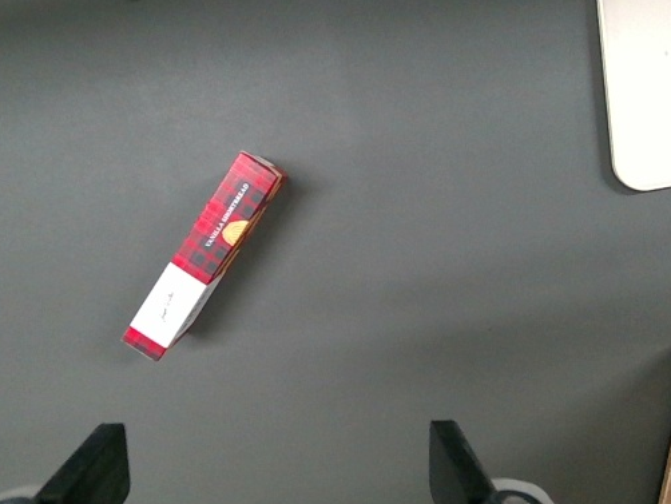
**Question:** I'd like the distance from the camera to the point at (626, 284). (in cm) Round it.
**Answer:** 57 cm

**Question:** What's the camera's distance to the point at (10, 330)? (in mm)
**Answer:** 562 mm

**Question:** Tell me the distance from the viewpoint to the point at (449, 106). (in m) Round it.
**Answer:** 0.54 m

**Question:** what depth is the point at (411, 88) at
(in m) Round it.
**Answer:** 0.54 m

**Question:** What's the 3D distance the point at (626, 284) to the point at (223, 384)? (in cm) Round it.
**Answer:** 45 cm

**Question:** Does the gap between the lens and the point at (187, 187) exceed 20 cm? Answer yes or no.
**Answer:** yes

